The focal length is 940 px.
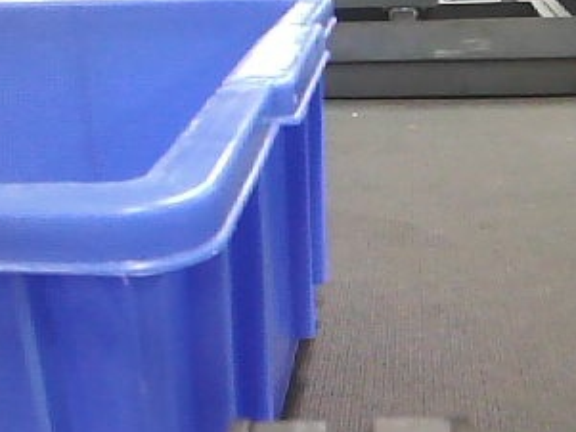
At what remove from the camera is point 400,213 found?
27.24 inches

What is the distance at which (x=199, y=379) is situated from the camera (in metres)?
0.238

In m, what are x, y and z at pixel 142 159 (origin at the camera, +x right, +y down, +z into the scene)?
(-0.082, -0.032, 0.541)

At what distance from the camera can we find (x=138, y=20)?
517 mm

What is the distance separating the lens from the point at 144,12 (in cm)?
51.5

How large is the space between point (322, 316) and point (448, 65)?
54.4 centimetres

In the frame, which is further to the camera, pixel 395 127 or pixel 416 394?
pixel 395 127

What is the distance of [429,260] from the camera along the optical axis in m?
0.604

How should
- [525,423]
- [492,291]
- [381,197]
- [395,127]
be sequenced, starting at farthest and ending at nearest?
1. [395,127]
2. [381,197]
3. [492,291]
4. [525,423]

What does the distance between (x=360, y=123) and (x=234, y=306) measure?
67.5cm

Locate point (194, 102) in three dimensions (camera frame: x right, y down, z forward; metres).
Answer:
(-0.052, -0.063, 0.527)

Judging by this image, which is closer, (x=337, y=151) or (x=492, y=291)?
(x=492, y=291)

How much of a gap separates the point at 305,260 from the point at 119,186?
228 millimetres

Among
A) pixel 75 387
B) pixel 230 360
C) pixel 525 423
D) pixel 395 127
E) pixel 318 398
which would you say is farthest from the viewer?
pixel 395 127

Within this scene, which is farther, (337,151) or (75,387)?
(337,151)

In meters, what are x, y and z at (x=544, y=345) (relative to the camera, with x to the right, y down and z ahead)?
(0.133, 0.067, 0.487)

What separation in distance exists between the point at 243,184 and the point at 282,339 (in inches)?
6.71

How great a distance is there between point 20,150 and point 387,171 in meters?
0.339

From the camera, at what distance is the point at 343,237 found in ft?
2.141

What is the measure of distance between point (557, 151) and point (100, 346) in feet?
2.178

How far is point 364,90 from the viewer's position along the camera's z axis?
1030 millimetres

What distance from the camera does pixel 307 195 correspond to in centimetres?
40.1

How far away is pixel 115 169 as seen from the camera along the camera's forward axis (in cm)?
54.5
